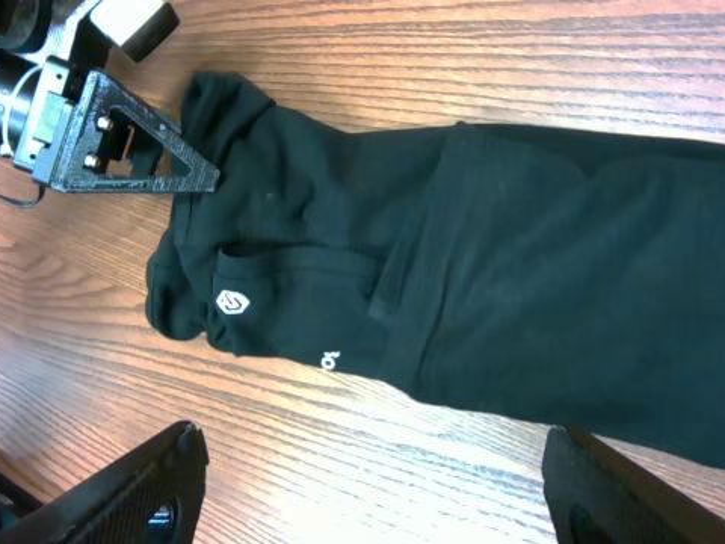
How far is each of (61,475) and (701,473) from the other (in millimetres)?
480

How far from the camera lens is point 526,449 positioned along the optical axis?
28.8cm

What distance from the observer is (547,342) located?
27.3 cm

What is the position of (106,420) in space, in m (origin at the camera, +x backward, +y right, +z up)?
(-0.413, -0.214, -0.124)

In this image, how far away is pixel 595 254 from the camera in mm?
264

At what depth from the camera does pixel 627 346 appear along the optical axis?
0.259m

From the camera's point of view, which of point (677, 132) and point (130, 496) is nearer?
point (130, 496)

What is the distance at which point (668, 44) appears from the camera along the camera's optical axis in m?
0.271

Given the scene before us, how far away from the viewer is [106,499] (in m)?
0.064

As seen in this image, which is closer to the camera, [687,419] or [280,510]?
[687,419]

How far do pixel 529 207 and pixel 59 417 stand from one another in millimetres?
427

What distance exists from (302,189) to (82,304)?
0.798 ft

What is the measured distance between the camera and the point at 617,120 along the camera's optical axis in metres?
0.279

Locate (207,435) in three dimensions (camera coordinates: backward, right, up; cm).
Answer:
(-37.3, -11.7, -12.4)

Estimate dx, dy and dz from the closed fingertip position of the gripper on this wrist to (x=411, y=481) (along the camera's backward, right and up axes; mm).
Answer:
(-218, 30, -99)

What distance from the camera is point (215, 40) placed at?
39.3 centimetres

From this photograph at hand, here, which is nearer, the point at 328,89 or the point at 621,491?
the point at 621,491

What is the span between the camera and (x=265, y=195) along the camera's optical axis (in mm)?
333

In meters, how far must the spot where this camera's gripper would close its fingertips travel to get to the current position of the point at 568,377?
0.208

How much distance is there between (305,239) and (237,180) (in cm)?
6.2

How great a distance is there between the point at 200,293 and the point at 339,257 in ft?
0.344

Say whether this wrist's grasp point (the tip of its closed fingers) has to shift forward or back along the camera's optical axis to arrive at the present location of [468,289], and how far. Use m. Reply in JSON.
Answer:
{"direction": "forward", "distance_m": 0.192}

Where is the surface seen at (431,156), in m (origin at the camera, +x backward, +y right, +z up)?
(-0.308, 0.044, 0.073)

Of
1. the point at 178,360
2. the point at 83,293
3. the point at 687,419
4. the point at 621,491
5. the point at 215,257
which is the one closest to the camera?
the point at 621,491

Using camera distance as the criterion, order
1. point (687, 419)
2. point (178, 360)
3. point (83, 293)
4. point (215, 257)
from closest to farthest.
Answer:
1. point (687, 419)
2. point (215, 257)
3. point (178, 360)
4. point (83, 293)

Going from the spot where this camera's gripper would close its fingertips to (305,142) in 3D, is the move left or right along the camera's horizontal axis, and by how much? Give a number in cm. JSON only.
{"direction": "left", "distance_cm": 4.0}

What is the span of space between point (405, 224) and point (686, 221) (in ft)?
0.503
